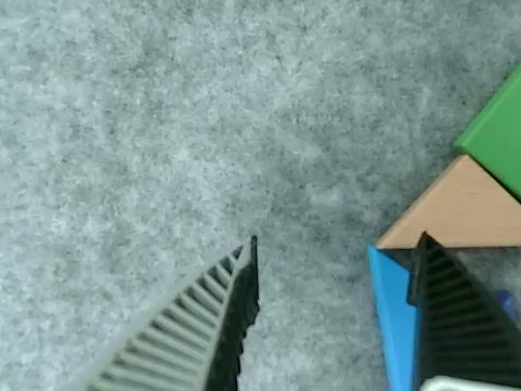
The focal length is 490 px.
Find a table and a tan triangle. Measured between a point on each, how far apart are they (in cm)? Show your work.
Table: at (128, 88), depth ~ 13.6 cm
Tan triangle: at (468, 213), depth ~ 12.7 cm
Offset across the image ~ 9.8 cm
Depth offset = 13.6 - 12.7 = 0.9 cm
Distance = sqrt(offset across the image**2 + depth offset**2) = sqrt(9.8**2 + 0.9**2) = 9.8 cm
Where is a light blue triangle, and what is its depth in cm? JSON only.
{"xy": [392, 325], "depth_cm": 13.2}
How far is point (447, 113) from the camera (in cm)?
13.4
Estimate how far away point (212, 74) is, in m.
0.135
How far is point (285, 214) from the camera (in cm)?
13.7
